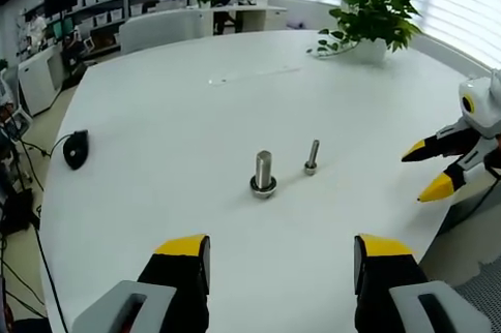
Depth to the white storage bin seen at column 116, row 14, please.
About 2.715 m.
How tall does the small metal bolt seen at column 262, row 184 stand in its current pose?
Its top is 0.068 m up.
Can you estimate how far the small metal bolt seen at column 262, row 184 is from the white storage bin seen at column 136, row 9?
Just about 4.480 m.
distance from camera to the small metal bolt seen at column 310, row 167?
Around 0.333 m.
